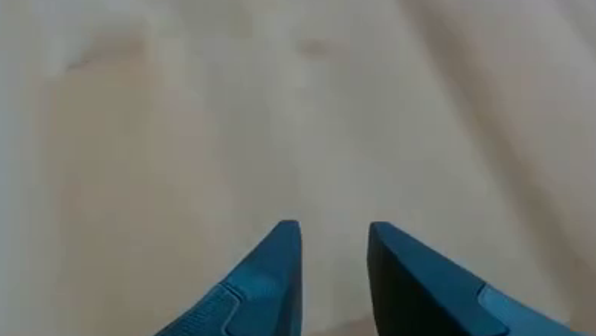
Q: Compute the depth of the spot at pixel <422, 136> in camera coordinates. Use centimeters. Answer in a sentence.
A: From where the picture was taken, the spot at pixel <422, 136> is about 15.1 centimeters away.
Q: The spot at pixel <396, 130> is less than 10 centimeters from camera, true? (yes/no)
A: No
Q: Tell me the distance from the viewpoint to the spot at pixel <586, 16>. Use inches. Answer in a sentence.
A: The distance from the camera to the spot at pixel <586, 16> is 5.9 inches.
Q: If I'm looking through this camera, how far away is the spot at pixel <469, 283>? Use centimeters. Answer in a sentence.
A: The distance from the camera to the spot at pixel <469, 283> is 7.7 centimeters.
